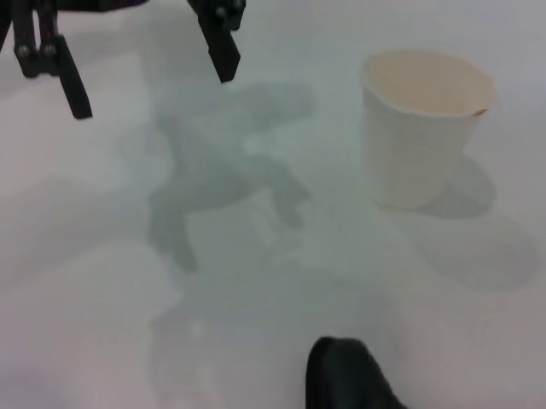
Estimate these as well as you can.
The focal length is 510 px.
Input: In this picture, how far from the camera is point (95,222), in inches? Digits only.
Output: 13.3
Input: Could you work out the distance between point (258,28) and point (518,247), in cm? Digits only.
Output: 32.7
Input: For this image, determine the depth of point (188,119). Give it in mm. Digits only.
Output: 414
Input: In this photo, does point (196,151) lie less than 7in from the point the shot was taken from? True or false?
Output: False
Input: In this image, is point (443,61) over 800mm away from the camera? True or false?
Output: False
